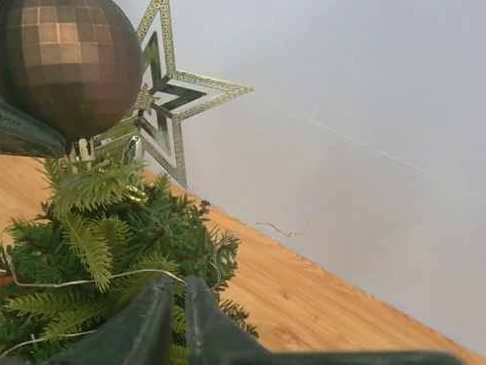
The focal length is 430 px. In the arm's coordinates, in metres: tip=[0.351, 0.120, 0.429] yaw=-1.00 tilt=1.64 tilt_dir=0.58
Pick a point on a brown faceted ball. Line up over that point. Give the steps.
Brown faceted ball: at (62, 44)
Spot straight below the gripper: below the image
Gap right in the image ~ -0.040 m
Gap up in the image ~ 0.028 m
Image right, in the arm's axes = (cos(yaw), sin(yaw)) = (cos(-1.00), sin(-1.00)) = (0.540, -0.841)
Image up, in the arm's axes = (-sin(yaw), cos(yaw)) = (0.841, 0.540)
Move = gap right * image right + gap up * image up = -0.040 * (0.540, -0.841) + 0.028 * (0.841, 0.540) = (0.002, 0.049) m
Target = tip + move = (0.351, 0.120) + (0.002, 0.049) = (0.353, 0.169) m
Length of the move = sqrt(0.002**2 + 0.049**2) = 0.049 m
Lined up already (within 0.02 m)? 0.049 >= 0.02, so no
